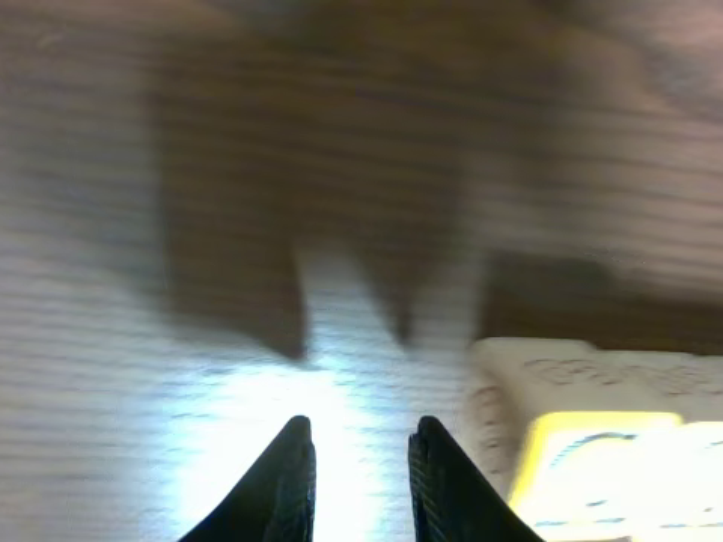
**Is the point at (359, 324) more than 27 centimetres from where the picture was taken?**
no

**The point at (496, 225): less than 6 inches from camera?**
yes

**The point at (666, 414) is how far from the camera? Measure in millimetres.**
93 millimetres

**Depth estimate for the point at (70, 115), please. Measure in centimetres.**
8.7 centimetres

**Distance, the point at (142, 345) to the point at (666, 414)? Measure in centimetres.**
10.5 centimetres

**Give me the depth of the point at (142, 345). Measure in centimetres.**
10.2 centimetres

